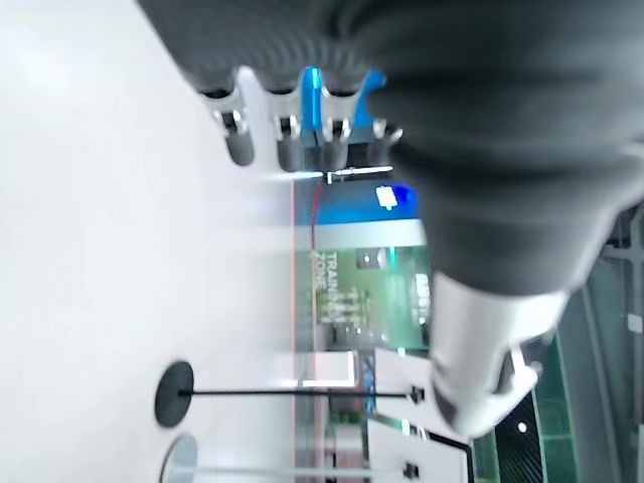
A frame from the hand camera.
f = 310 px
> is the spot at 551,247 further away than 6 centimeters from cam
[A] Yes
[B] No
A
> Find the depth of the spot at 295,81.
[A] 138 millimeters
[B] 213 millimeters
A
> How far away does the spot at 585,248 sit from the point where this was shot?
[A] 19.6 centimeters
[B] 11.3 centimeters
B
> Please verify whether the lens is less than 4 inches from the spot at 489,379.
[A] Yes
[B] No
B
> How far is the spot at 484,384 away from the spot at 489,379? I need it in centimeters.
0.6 centimeters
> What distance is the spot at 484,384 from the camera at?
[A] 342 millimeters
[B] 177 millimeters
B
